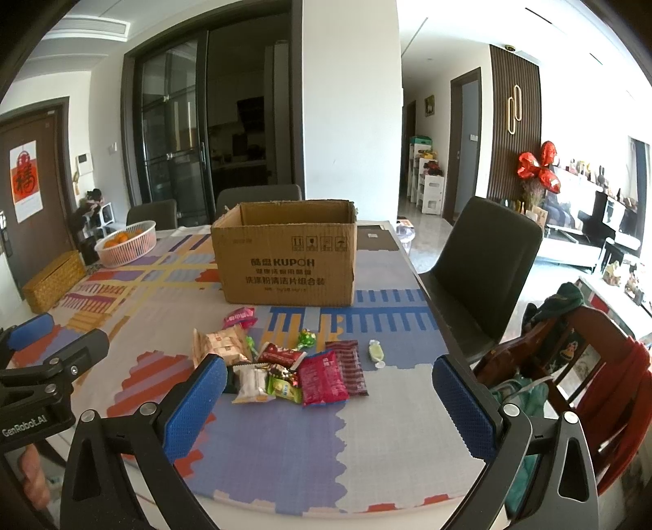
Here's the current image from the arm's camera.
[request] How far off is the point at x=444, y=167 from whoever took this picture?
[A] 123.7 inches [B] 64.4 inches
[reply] A
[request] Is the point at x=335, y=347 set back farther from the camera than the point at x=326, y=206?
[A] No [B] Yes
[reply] A
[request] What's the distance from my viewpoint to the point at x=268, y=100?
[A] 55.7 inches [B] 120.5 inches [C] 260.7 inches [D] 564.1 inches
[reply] A
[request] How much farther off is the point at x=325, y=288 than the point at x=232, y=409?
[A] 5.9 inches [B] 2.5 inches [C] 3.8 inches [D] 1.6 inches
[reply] A
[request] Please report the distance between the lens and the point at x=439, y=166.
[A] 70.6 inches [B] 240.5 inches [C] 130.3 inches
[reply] C
